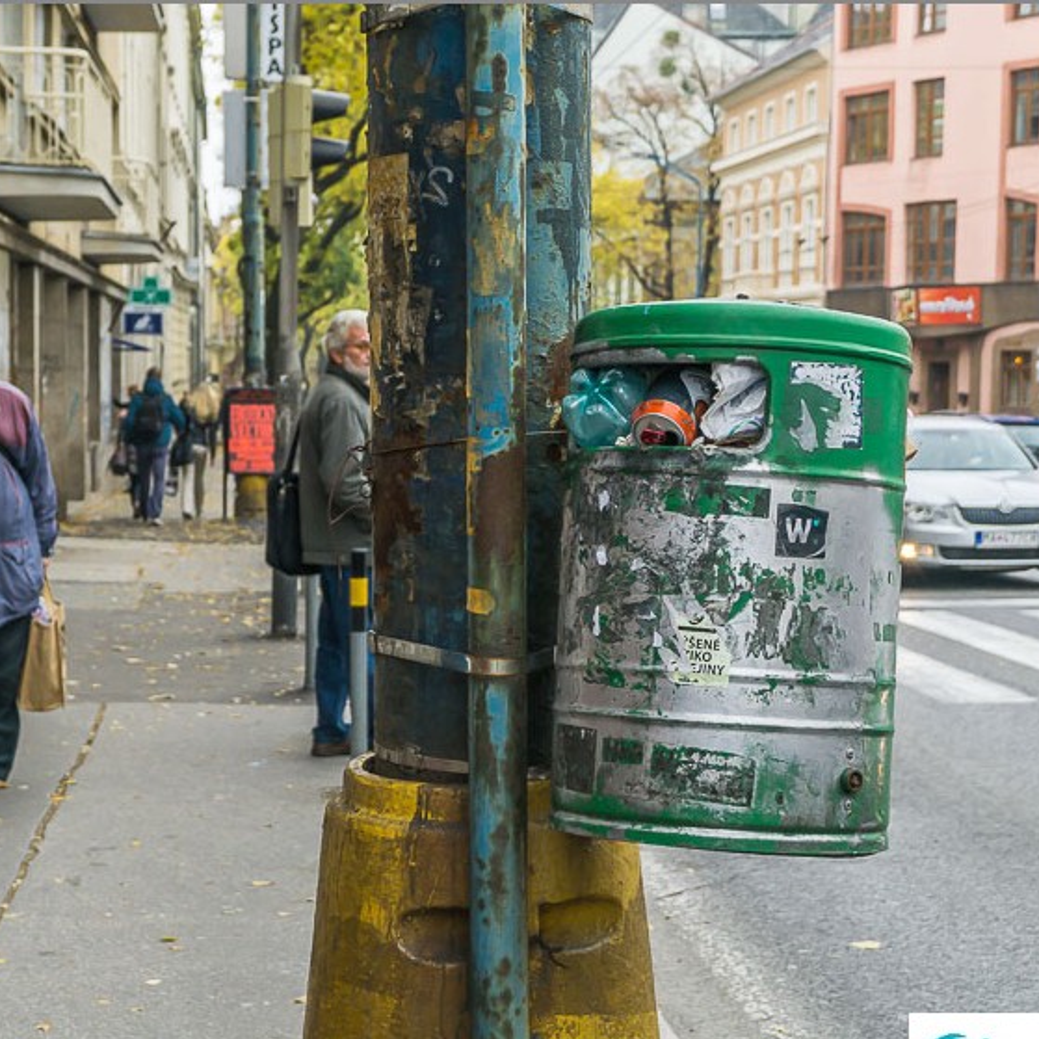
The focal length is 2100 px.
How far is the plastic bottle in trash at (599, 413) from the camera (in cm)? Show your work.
Edge pixels: (561, 400), (642, 399)
Actual size ≈ 11.7 cm
Size in pixels = √((642 − 561)² + (400 − 399)²) = 81 px
Distance = focal length × actual size ÷ size in pixels = 2100 × 11.7 ÷ 81 = 303.3 cm
